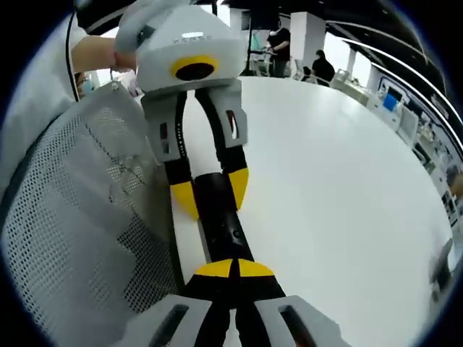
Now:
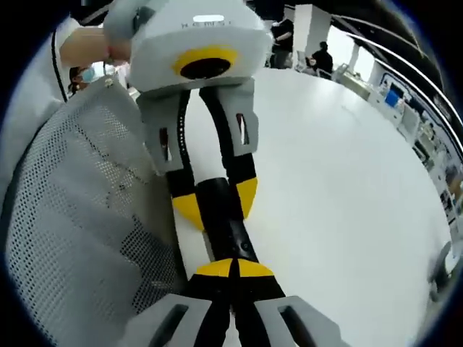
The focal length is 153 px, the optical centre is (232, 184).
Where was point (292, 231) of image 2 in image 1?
[285, 224]
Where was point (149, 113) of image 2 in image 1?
[151, 110]
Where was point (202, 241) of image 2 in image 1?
[196, 230]
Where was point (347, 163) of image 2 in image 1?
[342, 162]
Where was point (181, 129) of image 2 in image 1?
[179, 124]
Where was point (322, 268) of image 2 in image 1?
[316, 261]
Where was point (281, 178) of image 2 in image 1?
[274, 175]
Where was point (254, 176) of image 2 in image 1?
[245, 167]
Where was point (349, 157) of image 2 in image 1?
[343, 157]
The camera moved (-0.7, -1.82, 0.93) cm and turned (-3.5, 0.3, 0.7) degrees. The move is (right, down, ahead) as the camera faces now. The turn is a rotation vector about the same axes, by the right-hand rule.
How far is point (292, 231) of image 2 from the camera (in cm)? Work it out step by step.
Match in image 1: (285, 224)
Lens distortion: too large to triangulate
Depth by eye: about 15.8 cm
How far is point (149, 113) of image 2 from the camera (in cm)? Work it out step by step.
Match in image 1: (151, 110)
Lens distortion: too large to triangulate
Depth by eye: about 9.9 cm
